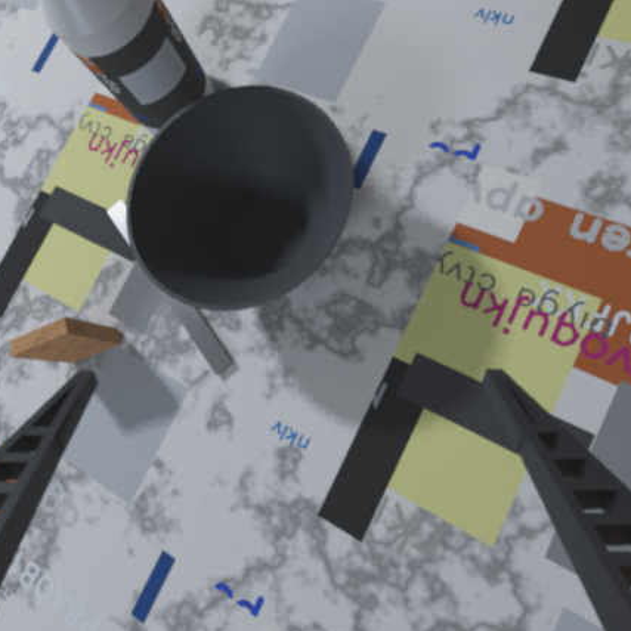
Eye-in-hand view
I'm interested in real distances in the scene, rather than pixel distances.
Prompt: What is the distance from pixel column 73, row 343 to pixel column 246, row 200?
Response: 145 mm.

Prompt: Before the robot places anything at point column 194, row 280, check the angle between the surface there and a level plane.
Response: 62°.

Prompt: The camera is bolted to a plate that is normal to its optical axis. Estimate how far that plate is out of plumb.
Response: 76°.

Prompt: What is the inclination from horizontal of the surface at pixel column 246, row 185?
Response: 58°.

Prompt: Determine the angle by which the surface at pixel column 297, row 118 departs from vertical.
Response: 24°.

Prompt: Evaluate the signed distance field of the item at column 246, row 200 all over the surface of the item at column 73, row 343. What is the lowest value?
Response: 63 mm.

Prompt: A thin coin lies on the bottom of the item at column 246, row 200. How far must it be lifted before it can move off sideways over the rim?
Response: 64 mm.

